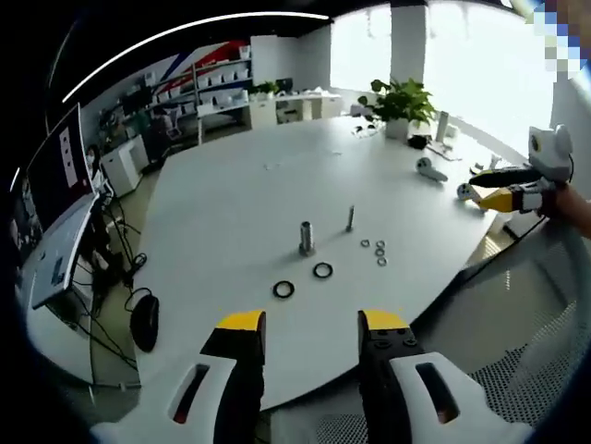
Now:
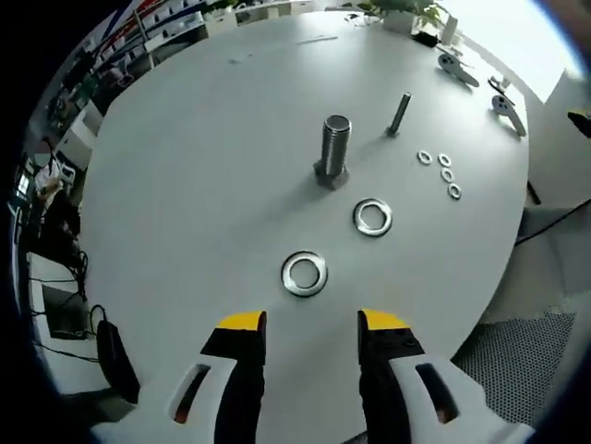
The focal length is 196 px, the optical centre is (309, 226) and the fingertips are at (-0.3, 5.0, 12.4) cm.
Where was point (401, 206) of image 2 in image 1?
[343, 267]
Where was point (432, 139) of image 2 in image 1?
[377, 231]
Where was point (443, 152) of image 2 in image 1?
[383, 238]
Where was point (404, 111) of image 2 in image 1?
[352, 216]
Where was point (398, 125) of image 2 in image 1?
[351, 224]
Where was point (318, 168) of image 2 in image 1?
[300, 246]
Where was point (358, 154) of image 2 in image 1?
[324, 240]
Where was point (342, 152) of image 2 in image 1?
[309, 239]
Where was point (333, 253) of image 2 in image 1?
[300, 283]
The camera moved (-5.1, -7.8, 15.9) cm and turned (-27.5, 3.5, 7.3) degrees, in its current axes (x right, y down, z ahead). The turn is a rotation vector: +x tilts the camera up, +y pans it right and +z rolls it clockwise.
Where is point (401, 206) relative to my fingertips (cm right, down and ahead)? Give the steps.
Match in image 1: (343, 267)
Lens distortion: too large to triangulate
Depth ≈ 16.8 cm
Right of the camera ≈ 8.5 cm
Down from the camera ≈ -1.8 cm
Offset = (right, down, depth) - fingertips = (8.5, -1.8, 16.8) - (-0.3, 5.0, 12.4) = (8.8, -6.8, 4.4) cm
Is that point where the fingertips would close? no
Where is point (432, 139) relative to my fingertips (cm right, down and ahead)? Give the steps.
Match in image 1: (377, 231)
Lens distortion: too large to triangulate
Depth ≈ 20.0 cm
Right of the camera ≈ 16.0 cm
Down from the camera ≈ -11.3 cm
Offset = (right, down, depth) - fingertips = (16.0, -11.3, 20.0) - (-0.3, 5.0, 12.4) = (16.3, -16.3, 7.6) cm
Is that point where the fingertips would close? no
